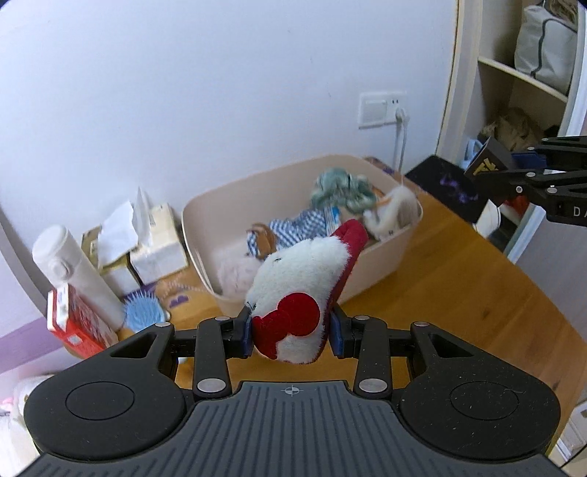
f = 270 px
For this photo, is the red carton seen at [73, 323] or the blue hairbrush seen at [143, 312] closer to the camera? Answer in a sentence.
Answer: Looking at the red carton seen at [73, 323] and the blue hairbrush seen at [143, 312], what sits nearer the lens is the red carton.
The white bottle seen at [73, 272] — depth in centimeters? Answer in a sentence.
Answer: The range from the camera to the white bottle seen at [73, 272] is 26 cm.
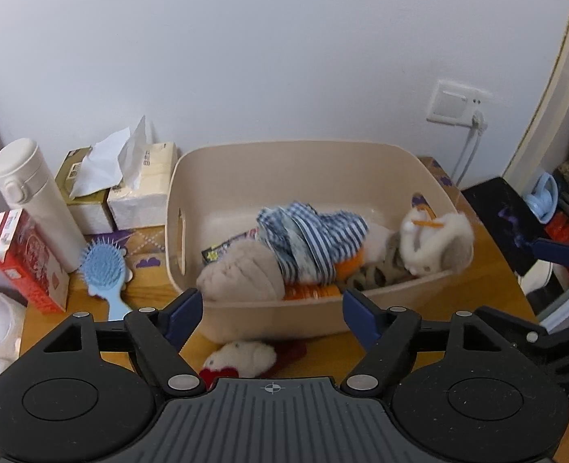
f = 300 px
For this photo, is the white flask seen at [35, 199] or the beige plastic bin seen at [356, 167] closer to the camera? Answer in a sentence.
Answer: Looking at the white flask seen at [35, 199] and the beige plastic bin seen at [356, 167], what sits nearer the lens is the white flask.
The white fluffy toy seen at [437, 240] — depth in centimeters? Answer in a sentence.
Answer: The range from the camera to the white fluffy toy seen at [437, 240] is 25 cm.
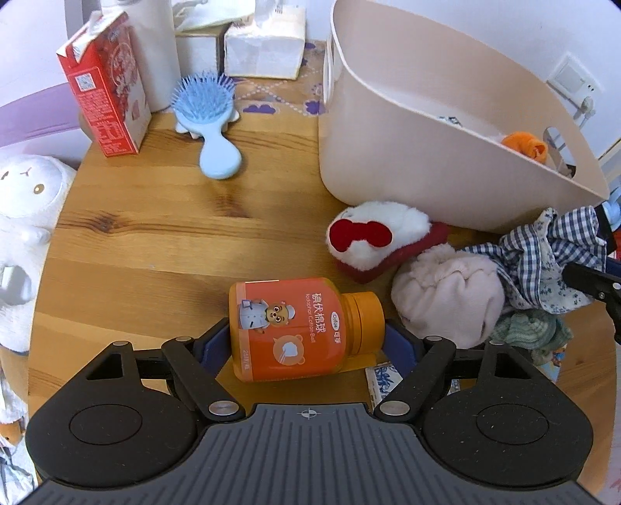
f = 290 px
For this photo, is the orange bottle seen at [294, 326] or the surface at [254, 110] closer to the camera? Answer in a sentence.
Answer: Looking at the orange bottle seen at [294, 326] and the surface at [254, 110], what sits nearer the lens is the orange bottle seen at [294, 326].
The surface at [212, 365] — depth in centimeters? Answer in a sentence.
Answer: The range from the camera to the surface at [212, 365] is 11 cm.
